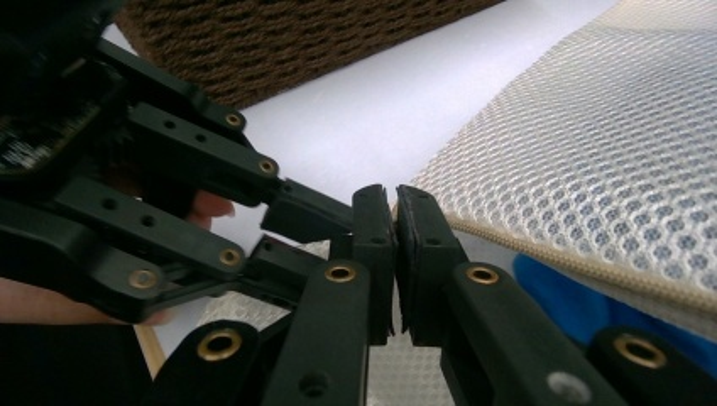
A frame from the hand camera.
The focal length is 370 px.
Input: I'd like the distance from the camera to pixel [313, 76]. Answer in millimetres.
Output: approximately 292 mm
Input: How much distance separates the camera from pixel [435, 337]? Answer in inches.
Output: approximately 3.0 in
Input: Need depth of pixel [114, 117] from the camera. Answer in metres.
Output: approximately 0.109 m
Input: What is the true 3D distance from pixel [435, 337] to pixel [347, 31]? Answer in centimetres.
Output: approximately 26.4 cm
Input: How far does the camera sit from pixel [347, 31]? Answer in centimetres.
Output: approximately 28.5 cm
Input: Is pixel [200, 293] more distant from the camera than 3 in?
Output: yes
